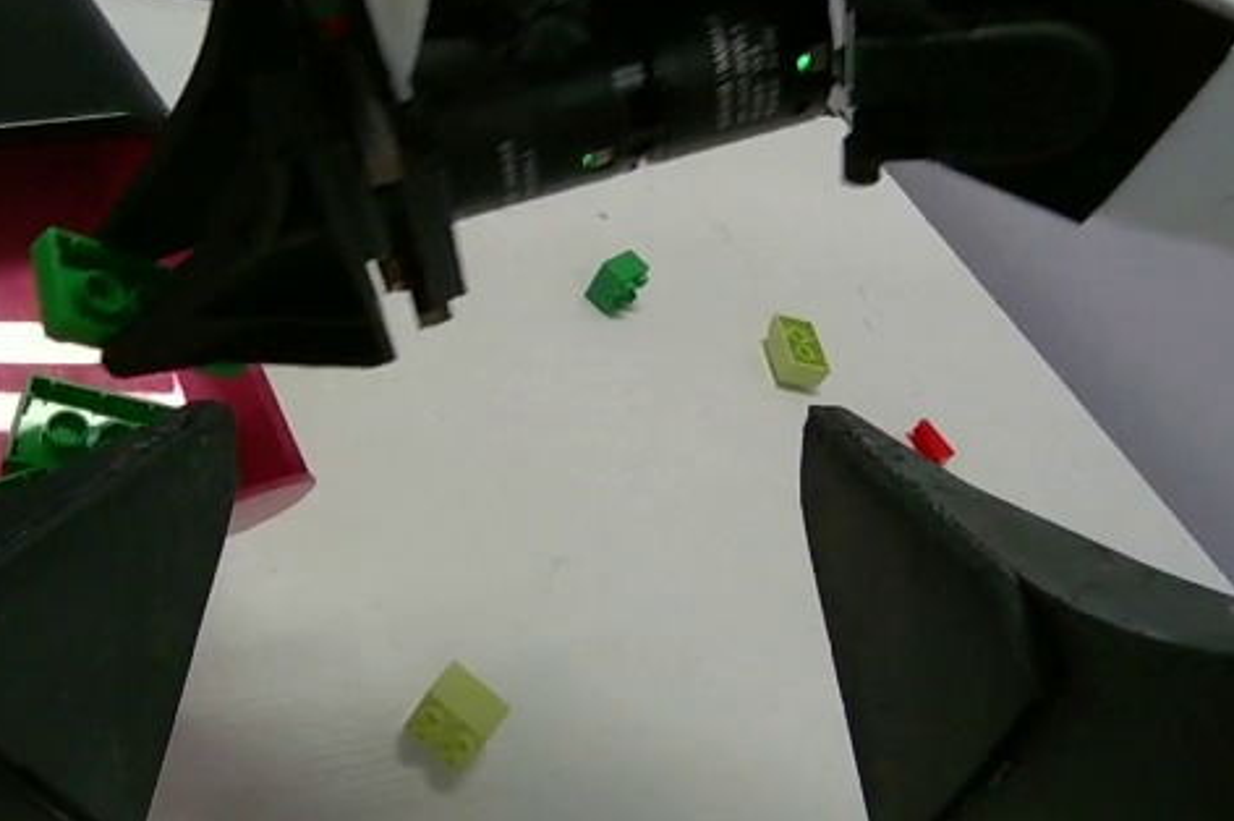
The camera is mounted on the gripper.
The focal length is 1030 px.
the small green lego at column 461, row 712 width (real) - 0.03 metres
